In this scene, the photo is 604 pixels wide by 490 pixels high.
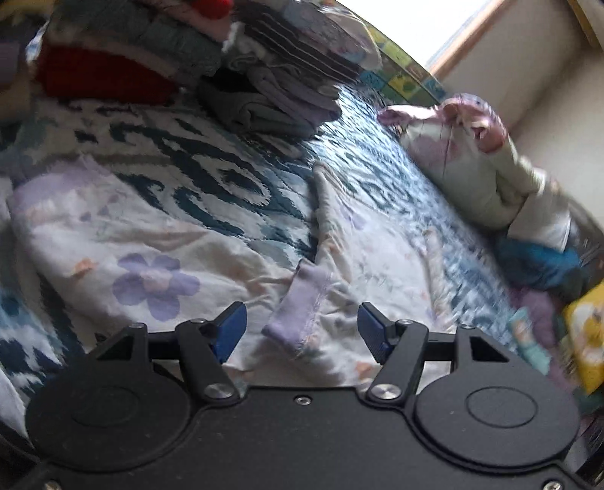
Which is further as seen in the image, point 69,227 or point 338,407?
point 69,227

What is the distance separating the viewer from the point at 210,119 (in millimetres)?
331

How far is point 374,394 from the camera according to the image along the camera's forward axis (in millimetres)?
59

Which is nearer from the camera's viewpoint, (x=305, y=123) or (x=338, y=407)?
(x=338, y=407)

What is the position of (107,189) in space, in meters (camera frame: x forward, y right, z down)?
(0.159, -0.134, -0.038)

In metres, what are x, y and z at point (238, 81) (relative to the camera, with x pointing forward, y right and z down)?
(0.329, -0.086, -0.221)

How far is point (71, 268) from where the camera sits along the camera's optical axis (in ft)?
0.378

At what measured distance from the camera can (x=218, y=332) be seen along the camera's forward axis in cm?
9.5

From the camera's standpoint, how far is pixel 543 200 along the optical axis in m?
0.840

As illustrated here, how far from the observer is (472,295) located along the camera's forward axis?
511mm

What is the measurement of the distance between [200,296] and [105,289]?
59 millimetres

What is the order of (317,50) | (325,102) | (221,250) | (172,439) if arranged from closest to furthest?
(172,439) < (221,250) < (317,50) < (325,102)

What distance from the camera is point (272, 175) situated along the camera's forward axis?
32.7 cm

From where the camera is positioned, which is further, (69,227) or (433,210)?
(433,210)

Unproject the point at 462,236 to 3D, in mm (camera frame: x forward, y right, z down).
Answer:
(754, 483, -25)

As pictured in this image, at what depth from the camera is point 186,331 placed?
88mm

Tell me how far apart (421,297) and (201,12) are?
0.432m

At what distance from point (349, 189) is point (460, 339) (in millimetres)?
382

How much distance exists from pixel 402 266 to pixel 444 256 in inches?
9.74

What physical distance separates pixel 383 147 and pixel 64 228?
2.877 ft

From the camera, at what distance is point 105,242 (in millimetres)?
140

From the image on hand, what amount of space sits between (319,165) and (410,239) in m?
0.194

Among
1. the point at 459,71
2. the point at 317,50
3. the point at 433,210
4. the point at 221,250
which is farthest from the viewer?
the point at 459,71
